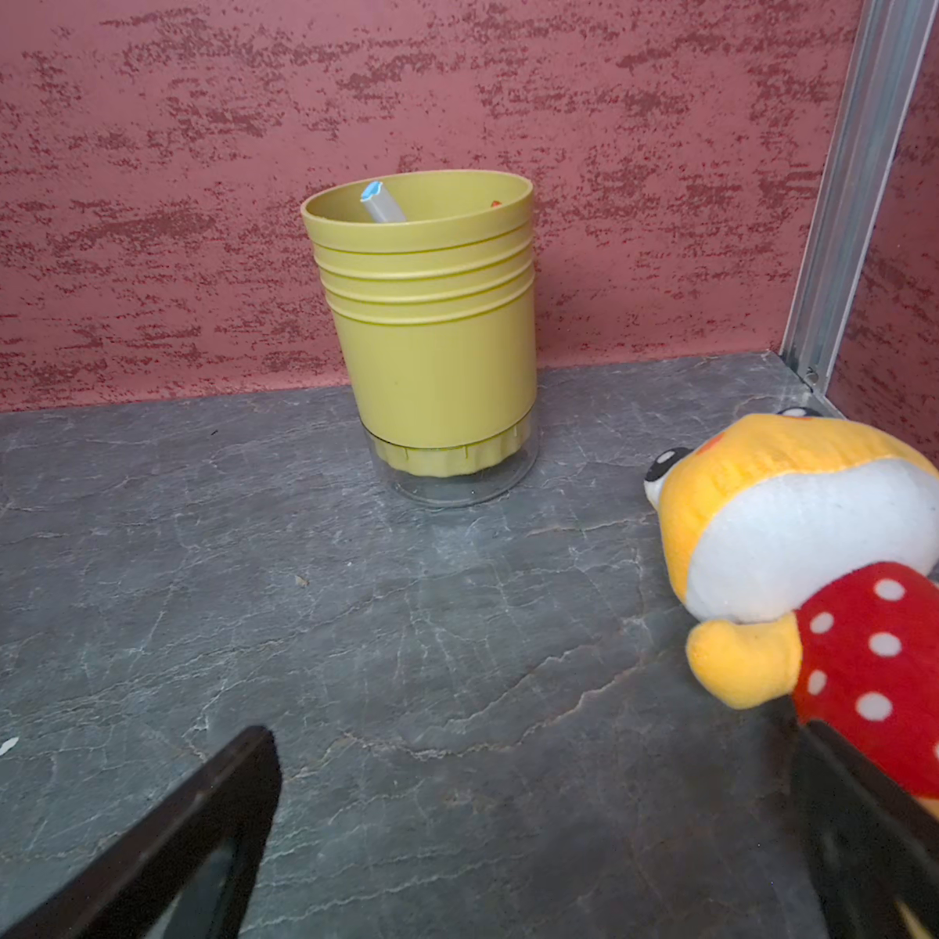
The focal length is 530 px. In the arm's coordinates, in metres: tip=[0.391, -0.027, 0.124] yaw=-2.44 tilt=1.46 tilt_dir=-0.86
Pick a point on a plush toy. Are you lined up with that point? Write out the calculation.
Plush toy: pixel (924, 667)
Where the gripper would land if lowered vertically: below the image
Gap right in the image ≈ 0.114 m
Gap up in the image ≈ 0.049 m
Image right, in the arm's axes = (cos(yaw), sin(yaw)) = (cos(-2.44), sin(-2.44)) = (-0.764, -0.645)
Image up, in the arm's axes = (-sin(yaw), cos(yaw)) = (0.645, -0.764)
Move = gap right × image right + gap up × image up = 0.114 × (-0.764, -0.645) + 0.049 × (0.645, -0.764) = (-0.055, -0.111) m
Goal = tip + move = (0.391, -0.027) + (-0.055, -0.111) = (0.336, -0.138) m
Distance to move = √((-0.055)² + (-0.111)²) = 0.124 m
Lined up (within 0.02 m)? 0.124 ≥ 0.02, so no
